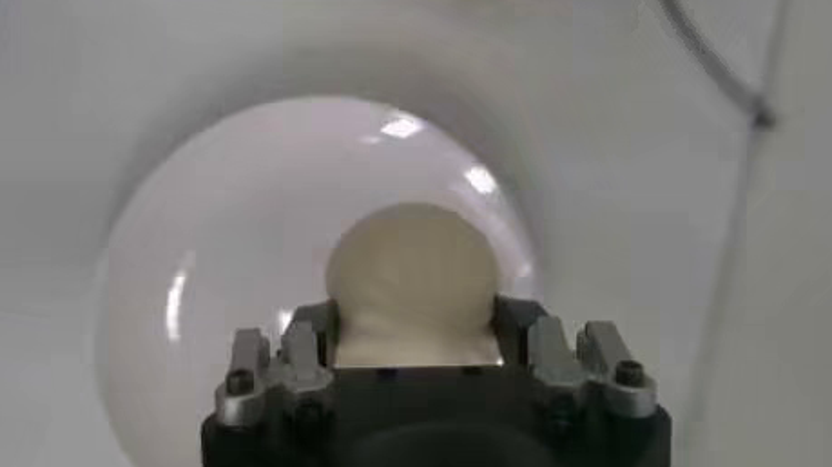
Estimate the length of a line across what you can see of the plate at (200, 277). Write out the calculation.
Physical size: about 29.6 cm
Edges: (99, 380), (470, 153)
Apparent size = sqrt((470 - 99)^2 + (380 - 153)^2) = 435 px
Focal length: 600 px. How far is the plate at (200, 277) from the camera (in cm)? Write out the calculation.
Distance = focal length * physical size / apparent size = 600 * 29.6 / 435 = 40.8 cm
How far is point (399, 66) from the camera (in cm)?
45.8
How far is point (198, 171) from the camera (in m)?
0.407
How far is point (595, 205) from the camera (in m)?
0.495
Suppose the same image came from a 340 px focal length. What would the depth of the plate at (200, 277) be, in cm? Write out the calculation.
Distance = focal length * physical size / apparent size = 340 * 29.6 / 435 = 23.1 cm
